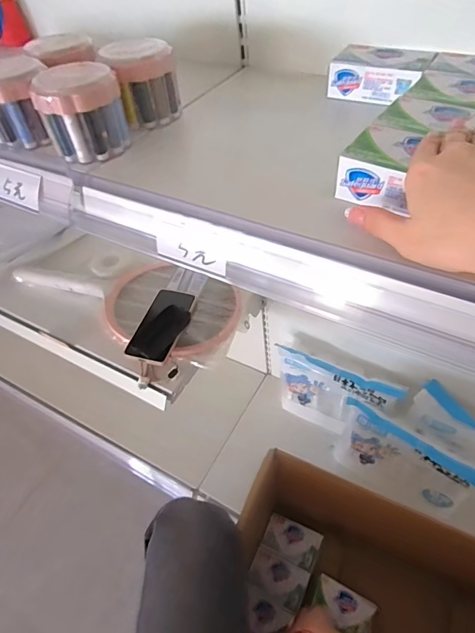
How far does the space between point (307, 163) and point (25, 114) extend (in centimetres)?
29.7

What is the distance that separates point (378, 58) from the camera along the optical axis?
0.439 meters

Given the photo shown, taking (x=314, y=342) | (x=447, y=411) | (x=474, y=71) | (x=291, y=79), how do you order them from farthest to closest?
(x=314, y=342) → (x=447, y=411) → (x=291, y=79) → (x=474, y=71)

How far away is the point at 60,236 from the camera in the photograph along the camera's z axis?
3.201ft

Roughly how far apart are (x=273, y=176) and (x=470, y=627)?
763 millimetres

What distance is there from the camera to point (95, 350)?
776 mm

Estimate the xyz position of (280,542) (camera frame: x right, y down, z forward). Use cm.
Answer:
(7.8, 40.7, 75.9)

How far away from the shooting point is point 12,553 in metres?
1.079

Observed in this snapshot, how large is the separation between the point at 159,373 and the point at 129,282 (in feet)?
0.772

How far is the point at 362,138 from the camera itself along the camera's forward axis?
0.319 meters

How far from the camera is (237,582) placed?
52.3cm

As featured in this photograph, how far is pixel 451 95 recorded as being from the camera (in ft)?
1.186

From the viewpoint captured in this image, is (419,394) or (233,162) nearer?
(233,162)

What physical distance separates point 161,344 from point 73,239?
0.450 meters

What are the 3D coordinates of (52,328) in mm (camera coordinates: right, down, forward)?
(-358, 22, 814)

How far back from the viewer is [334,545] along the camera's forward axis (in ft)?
2.464

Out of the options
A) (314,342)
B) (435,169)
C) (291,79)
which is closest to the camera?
(435,169)

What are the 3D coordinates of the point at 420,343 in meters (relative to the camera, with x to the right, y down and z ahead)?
(0.355, 0.052, 0.799)

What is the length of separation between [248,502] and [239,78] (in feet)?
1.934

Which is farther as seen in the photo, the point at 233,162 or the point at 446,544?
the point at 446,544

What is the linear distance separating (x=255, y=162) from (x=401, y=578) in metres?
0.727

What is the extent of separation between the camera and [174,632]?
460mm
